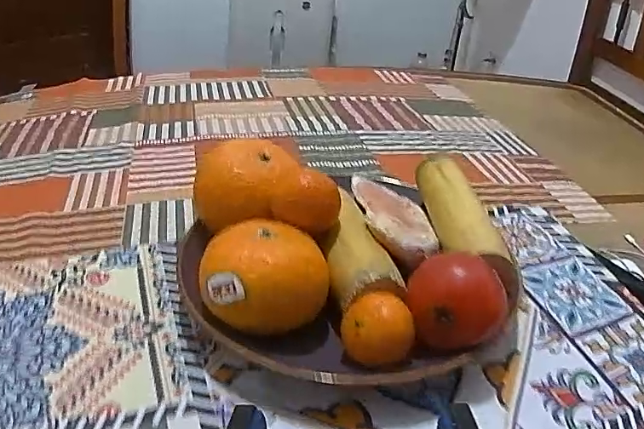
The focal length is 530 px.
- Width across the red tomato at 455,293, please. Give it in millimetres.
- 45 mm
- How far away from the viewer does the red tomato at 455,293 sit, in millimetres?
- 233 mm
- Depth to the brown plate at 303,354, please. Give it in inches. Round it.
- 10 in
